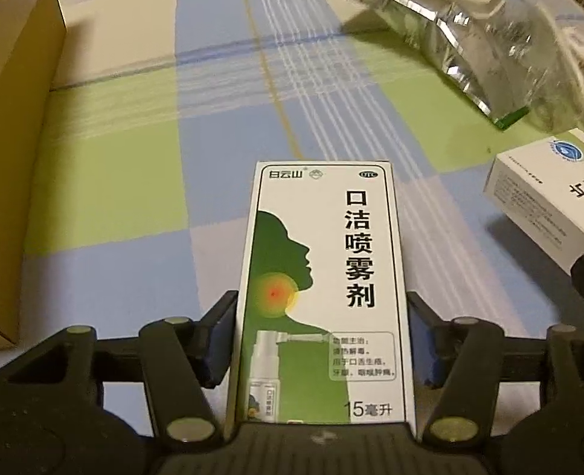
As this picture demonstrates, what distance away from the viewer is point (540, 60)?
0.261m

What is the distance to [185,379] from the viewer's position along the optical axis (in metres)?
0.080

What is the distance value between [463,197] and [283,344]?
16.1 cm

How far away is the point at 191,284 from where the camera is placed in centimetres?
22.0

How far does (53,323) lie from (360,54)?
0.292m

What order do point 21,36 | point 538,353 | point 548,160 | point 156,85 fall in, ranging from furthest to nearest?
1. point 156,85
2. point 21,36
3. point 548,160
4. point 538,353

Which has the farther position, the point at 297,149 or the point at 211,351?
the point at 297,149

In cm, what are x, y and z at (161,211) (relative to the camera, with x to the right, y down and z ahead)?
(-7.4, -1.4, 24.9)

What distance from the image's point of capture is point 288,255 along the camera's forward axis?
152mm

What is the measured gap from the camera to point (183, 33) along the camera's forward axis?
0.365 m

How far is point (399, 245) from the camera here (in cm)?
15.1

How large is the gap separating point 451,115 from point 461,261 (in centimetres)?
12.1

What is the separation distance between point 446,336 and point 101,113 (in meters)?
0.293

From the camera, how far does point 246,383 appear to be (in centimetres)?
12.6

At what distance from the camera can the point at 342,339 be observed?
133 mm

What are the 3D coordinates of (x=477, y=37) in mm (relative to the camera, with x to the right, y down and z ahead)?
(131, -140, 276)

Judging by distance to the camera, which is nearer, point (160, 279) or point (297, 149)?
point (160, 279)

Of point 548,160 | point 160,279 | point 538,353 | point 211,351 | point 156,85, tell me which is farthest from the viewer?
point 156,85

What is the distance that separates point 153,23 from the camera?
380 millimetres

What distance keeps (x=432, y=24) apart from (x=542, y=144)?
141 millimetres

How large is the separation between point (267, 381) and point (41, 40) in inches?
13.23

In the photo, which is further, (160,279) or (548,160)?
(160,279)

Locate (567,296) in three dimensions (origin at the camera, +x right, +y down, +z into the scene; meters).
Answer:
(0.142, 0.034, 0.203)
